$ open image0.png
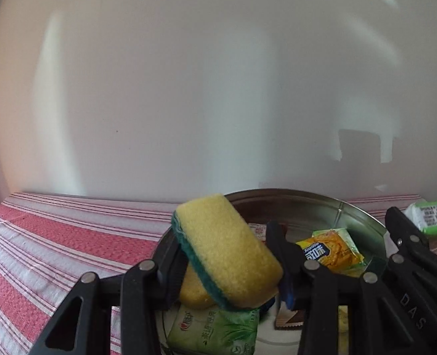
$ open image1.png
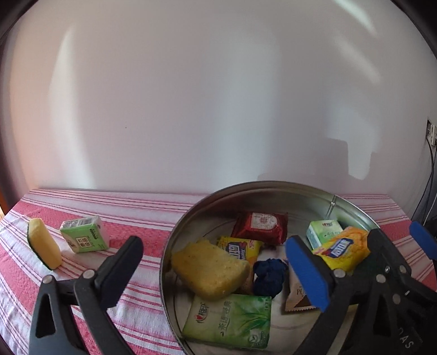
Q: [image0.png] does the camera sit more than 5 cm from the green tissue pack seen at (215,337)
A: Yep.
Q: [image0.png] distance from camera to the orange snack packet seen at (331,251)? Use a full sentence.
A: From the lens, the orange snack packet seen at (331,251) is about 16.5 cm away.
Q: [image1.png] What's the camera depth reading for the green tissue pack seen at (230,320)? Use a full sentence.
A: The green tissue pack seen at (230,320) sits 9.6 cm from the camera.
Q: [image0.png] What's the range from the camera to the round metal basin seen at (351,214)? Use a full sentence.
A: The range from the camera to the round metal basin seen at (351,214) is 21.6 cm.
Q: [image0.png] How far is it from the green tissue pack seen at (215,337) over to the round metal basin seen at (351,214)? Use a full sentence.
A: The distance of the green tissue pack seen at (215,337) from the round metal basin seen at (351,214) is about 21.1 cm.
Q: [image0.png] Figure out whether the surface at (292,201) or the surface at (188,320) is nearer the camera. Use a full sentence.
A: Of the surface at (188,320) and the surface at (292,201), the camera is closer to the surface at (188,320).
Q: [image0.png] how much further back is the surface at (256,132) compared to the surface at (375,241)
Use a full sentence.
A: The range offset of the surface at (256,132) beyond the surface at (375,241) is 10.9 cm.
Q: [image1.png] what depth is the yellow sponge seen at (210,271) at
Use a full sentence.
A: The distance between the lens and the yellow sponge seen at (210,271) is 12.1 cm.
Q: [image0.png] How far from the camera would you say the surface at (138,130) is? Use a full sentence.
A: The estimated depth of the surface at (138,130) from the camera is 29.5 cm.
